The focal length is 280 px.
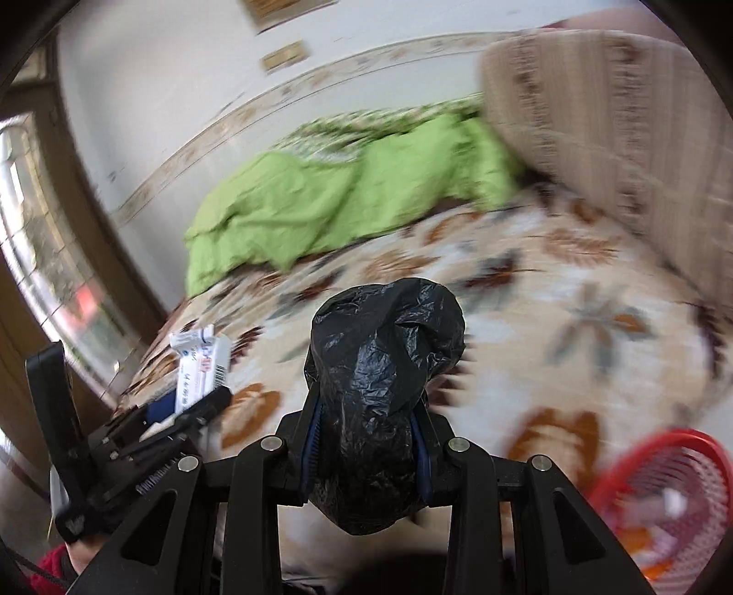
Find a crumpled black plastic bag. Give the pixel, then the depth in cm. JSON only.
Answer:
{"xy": [380, 380], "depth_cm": 8.6}

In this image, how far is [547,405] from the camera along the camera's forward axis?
0.207 metres

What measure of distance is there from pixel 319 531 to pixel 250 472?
8.35 inches

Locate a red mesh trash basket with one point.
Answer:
[674, 494]

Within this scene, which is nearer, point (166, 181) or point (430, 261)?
point (430, 261)

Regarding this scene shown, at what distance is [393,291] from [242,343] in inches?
18.86

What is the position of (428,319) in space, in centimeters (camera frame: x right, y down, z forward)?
(2.4, 0.1, 9.9)

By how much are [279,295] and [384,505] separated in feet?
1.894

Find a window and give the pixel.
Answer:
(41,256)

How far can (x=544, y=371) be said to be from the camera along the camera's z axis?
0.766 ft

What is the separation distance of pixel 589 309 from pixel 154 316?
148.9 centimetres

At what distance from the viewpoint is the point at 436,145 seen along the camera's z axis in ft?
1.989

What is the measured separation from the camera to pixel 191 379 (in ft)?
0.642

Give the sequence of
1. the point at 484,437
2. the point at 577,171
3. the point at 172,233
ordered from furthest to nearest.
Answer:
the point at 172,233 > the point at 577,171 > the point at 484,437

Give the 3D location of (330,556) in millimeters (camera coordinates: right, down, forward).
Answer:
(-28, 216, 183)

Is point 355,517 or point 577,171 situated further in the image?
point 577,171

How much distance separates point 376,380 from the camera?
0.086 m

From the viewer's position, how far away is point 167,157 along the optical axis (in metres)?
0.835

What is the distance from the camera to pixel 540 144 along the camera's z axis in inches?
17.31

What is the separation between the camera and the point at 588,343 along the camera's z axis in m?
0.228
